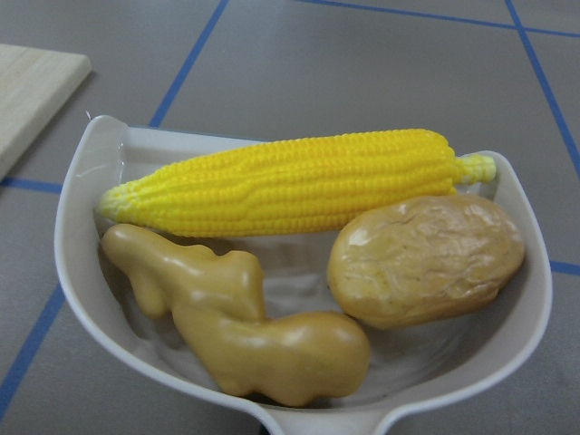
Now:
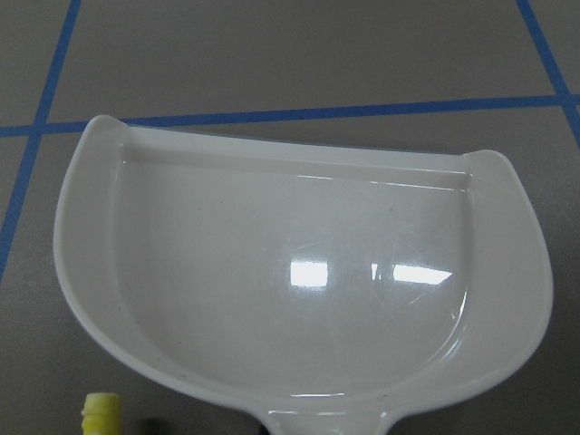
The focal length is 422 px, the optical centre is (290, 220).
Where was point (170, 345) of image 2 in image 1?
out of view
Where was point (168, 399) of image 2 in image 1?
out of view
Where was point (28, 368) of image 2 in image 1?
out of view
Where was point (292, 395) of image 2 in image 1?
out of view
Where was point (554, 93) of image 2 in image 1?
out of view
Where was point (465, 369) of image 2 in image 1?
out of view
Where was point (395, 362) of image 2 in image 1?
out of view
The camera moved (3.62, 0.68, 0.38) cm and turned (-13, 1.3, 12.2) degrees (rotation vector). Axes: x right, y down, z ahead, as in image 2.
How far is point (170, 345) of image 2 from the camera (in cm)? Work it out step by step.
Match in image 1: out of view, so can't triangulate
Depth by eye ≈ 23.4 cm
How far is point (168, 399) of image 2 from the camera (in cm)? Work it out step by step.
Match in image 1: out of view, so can't triangulate
Depth by eye ≈ 22.9 cm
